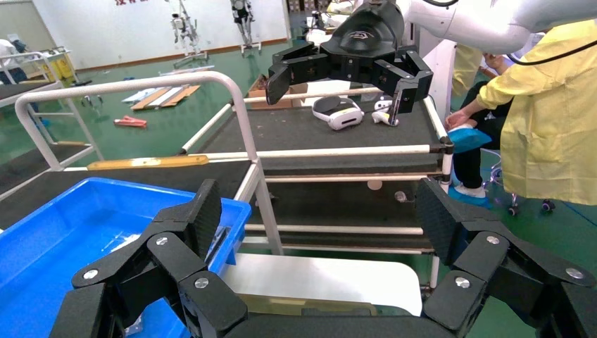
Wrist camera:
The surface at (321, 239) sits 140cm from the camera.
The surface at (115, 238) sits 56cm from the camera.
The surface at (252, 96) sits 176cm from the camera.
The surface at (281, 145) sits 131cm from the camera.
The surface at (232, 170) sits 76cm from the camera.
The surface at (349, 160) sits 113cm from the camera.
